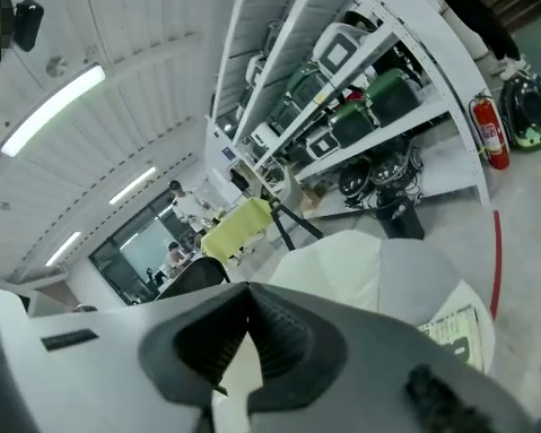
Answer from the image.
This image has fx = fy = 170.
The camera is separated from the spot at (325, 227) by 183.0 centimetres.
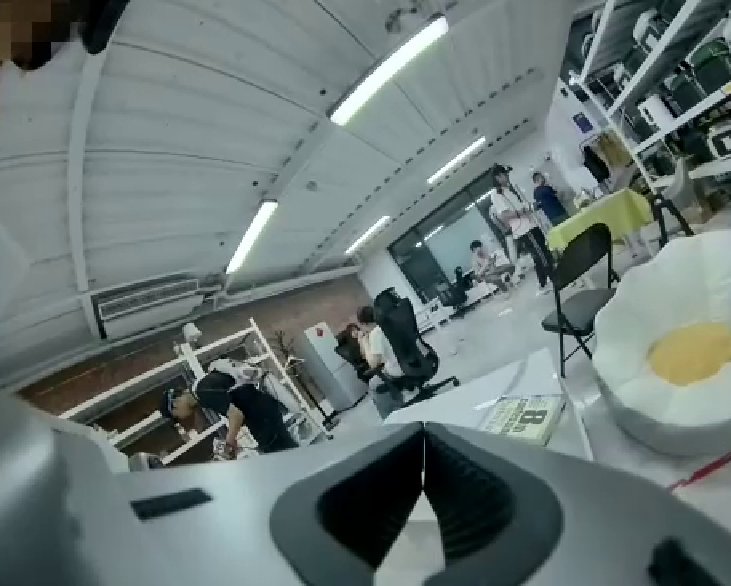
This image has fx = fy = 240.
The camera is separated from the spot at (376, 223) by 464.3 centimetres.
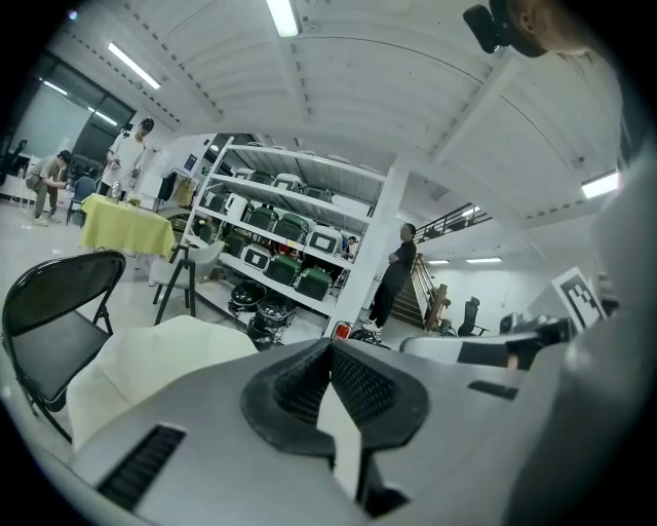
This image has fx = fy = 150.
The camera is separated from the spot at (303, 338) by 147.6 centimetres.
